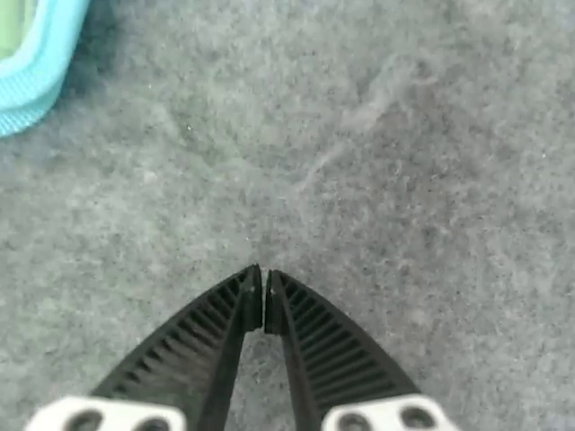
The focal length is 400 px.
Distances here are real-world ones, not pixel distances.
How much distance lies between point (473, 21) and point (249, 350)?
143 mm

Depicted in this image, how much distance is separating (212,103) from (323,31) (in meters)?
0.047

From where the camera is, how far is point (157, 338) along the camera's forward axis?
3.72 inches

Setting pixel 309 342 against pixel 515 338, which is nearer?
pixel 309 342

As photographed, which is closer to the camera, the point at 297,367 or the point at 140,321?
the point at 297,367

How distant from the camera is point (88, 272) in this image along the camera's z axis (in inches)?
4.96

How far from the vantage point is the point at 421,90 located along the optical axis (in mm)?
147

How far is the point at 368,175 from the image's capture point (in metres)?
0.142

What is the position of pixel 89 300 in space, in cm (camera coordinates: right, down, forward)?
(-6.4, 2.6, 12.6)

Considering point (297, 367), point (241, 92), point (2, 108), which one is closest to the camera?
point (297, 367)

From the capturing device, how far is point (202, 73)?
0.135 meters

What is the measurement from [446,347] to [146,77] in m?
0.137

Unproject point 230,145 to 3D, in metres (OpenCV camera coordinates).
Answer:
(-0.022, -0.023, 0.135)

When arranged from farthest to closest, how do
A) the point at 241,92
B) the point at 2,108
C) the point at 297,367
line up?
1. the point at 241,92
2. the point at 2,108
3. the point at 297,367

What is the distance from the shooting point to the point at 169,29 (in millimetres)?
134

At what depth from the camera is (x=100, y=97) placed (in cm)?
12.9

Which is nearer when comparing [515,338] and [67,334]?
[67,334]

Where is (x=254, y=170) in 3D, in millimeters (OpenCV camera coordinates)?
(-14, -15, 136)

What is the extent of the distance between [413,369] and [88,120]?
0.446ft

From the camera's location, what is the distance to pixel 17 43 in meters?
0.125

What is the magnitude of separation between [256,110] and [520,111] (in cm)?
9.9

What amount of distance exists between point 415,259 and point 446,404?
0.170 ft

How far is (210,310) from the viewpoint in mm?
106
